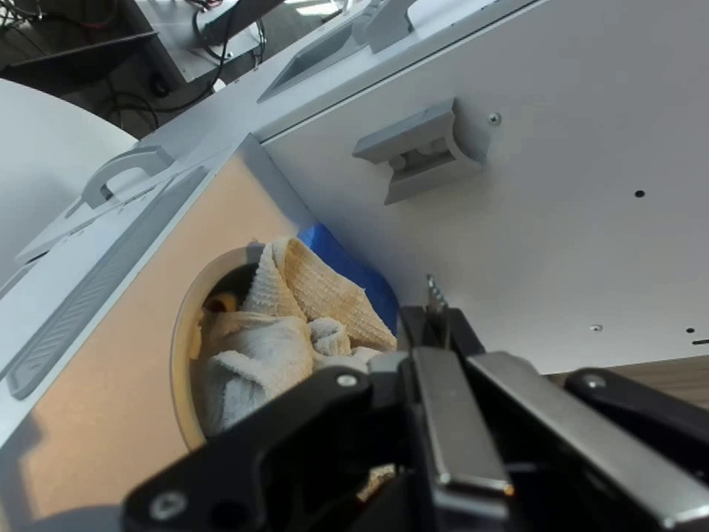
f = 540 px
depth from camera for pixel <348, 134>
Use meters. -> 0.360 m
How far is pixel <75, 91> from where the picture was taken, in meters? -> 1.614 m
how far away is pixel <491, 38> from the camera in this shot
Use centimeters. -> 29.7 cm
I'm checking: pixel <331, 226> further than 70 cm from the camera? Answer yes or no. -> no
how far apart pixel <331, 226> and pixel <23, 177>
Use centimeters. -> 49.3 cm
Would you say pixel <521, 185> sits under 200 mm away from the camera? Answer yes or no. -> no
